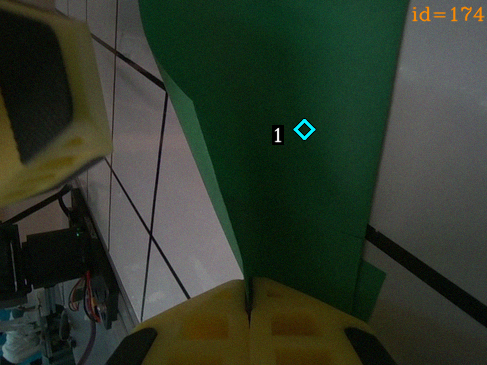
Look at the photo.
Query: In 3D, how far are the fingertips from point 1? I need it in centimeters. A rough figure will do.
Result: 5 centimetres
